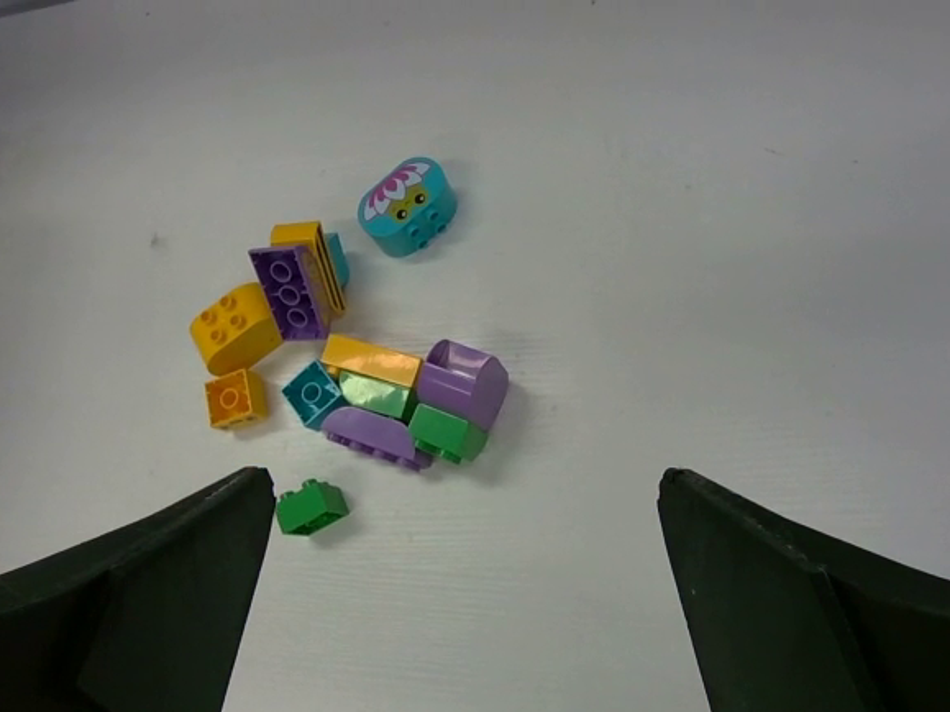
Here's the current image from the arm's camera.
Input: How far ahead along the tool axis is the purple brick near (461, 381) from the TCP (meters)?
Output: 0.143 m
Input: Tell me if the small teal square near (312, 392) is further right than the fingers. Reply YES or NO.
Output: NO
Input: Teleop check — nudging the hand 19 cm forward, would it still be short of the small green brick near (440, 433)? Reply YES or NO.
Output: NO
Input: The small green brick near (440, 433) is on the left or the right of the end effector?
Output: Left
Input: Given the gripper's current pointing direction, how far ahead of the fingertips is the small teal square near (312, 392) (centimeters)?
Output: 18.5 cm
